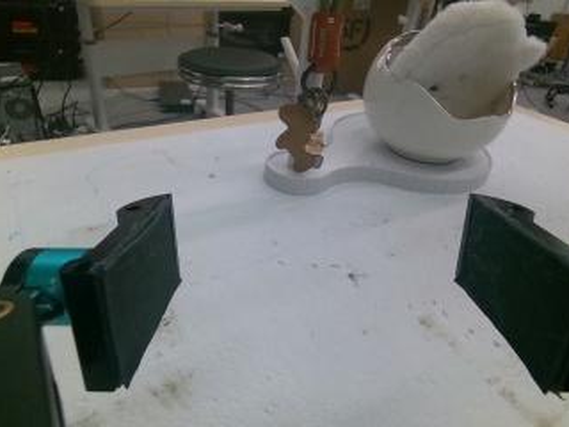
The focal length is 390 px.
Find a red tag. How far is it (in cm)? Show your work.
Position in the image: (328, 22)
Edge pixels: (310, 40), (340, 44)
Size in pixels = √((340 − 310)² + (44 − 40)²) = 30 px
Physical size ≈ 2.2 cm
Depth = focal length × physical size ÷ size in pixels = 390 × 2.2 ÷ 30 = 28.6 cm
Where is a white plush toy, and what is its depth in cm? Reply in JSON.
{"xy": [472, 50], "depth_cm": 29.8}
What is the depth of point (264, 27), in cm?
238.5
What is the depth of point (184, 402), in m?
0.170
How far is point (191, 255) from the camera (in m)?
0.250
